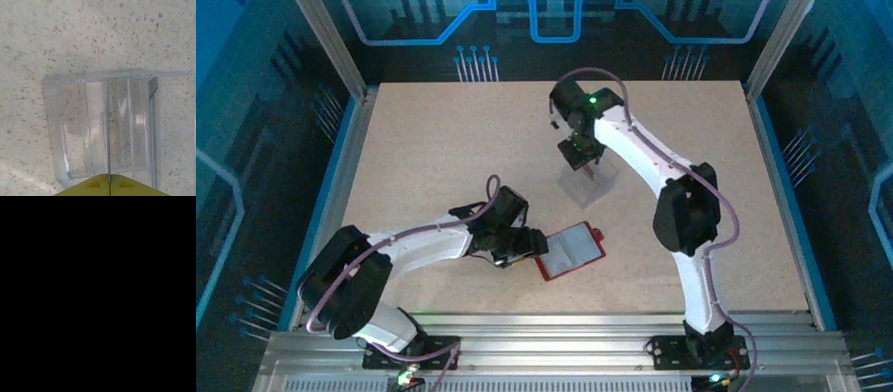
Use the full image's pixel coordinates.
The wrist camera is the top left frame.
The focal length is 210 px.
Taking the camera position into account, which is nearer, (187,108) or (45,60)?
(45,60)

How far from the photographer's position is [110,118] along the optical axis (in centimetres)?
20.7

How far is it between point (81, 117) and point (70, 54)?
0.061m

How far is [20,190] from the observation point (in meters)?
0.210

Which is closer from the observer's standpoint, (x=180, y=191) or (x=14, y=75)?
(x=14, y=75)

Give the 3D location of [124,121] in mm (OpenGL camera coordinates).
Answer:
(27, -24, -209)

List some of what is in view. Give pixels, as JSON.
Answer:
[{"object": "clear box", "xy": [122, 132]}]

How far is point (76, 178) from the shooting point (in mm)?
214

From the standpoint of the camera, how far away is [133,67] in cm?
20.2

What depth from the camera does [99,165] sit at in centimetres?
21.5

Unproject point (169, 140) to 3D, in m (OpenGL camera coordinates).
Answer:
(0.076, -0.045, -0.218)

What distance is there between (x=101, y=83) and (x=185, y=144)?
11.3 cm

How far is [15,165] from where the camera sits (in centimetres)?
20.5

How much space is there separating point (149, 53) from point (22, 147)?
15.2cm

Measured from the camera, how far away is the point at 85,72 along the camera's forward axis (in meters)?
0.198

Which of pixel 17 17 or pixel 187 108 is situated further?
pixel 187 108

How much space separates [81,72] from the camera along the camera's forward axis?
0.198m

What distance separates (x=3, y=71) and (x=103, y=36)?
0.096 m
